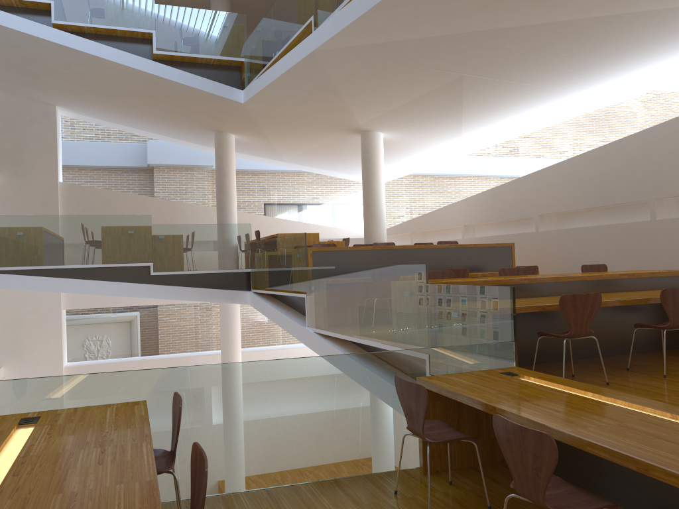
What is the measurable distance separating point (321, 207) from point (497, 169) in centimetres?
587

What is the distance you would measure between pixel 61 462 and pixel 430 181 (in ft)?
36.9

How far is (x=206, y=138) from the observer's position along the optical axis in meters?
13.5

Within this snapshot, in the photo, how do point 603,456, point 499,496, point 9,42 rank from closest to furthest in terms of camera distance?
point 603,456 < point 499,496 < point 9,42

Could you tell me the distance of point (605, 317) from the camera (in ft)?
18.4

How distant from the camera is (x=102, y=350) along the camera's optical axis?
13468 millimetres

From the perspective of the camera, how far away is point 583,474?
338cm

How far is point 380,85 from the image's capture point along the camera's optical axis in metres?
8.29

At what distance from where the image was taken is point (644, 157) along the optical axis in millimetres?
7392

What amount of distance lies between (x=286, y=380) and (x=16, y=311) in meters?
11.1

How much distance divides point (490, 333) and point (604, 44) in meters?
4.15

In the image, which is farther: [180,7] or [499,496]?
[180,7]

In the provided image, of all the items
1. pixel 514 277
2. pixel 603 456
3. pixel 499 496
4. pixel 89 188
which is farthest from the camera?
pixel 89 188

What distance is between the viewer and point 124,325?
13.6 m

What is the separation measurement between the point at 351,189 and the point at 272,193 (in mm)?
2169

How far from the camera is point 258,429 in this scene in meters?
3.54

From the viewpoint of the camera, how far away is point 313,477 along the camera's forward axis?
362 cm

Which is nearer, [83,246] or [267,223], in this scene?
[83,246]

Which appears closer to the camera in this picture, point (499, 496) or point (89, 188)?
point (499, 496)

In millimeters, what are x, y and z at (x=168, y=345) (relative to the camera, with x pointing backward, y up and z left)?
(-13958, -2164, 4053)

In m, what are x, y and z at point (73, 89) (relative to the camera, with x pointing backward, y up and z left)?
(-11.32, 3.17, 5.13)

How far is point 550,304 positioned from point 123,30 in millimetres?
8065

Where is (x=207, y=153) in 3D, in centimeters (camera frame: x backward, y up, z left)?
(-1439, 247, 324)
